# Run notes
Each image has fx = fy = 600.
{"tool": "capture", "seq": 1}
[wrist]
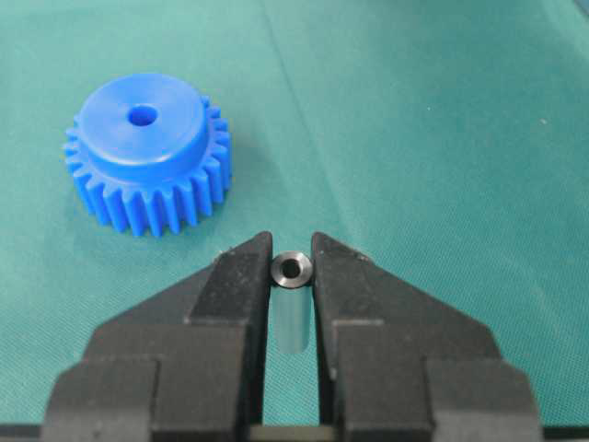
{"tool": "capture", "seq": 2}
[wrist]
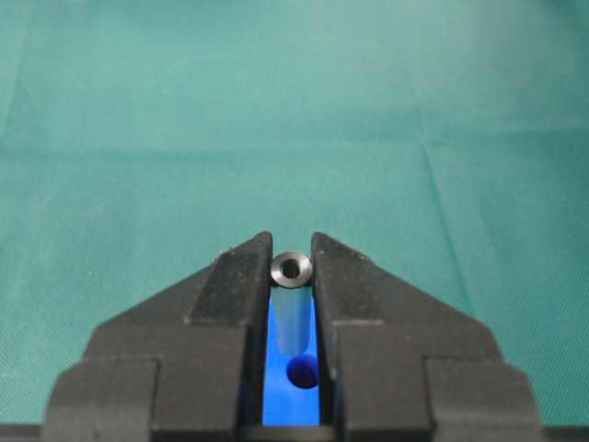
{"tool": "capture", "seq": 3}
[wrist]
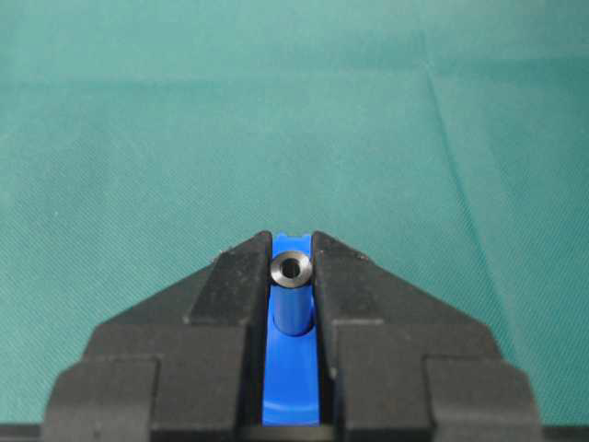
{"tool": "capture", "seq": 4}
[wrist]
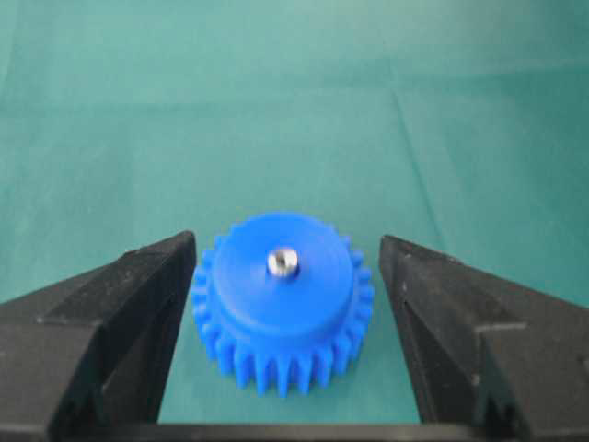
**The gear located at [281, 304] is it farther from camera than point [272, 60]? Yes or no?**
no

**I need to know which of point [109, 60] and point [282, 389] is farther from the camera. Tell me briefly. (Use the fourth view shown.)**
Point [109, 60].

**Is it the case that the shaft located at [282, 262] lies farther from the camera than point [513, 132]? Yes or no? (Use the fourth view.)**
no

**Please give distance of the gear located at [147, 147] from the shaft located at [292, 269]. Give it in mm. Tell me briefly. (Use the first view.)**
Best guess: 148 mm.

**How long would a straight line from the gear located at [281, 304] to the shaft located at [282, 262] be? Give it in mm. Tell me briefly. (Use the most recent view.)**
roughly 17 mm

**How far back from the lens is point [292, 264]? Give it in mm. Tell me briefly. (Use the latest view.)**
245 mm, roughly.

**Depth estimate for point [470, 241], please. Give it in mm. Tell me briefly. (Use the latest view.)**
It's roughly 311 mm from the lens.

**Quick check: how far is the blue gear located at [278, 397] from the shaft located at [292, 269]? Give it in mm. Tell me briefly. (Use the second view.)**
Approximately 83 mm.

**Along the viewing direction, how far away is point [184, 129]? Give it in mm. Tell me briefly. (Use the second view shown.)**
Estimated at 349 mm.

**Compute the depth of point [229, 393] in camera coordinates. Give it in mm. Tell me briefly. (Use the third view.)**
82 mm, roughly.

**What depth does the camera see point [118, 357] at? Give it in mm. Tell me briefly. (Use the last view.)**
108 mm, roughly.

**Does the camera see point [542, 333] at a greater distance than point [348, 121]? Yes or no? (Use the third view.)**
no

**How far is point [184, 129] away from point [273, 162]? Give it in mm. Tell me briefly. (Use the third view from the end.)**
Around 58 mm, point to point.

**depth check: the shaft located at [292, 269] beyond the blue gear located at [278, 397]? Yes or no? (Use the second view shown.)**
no

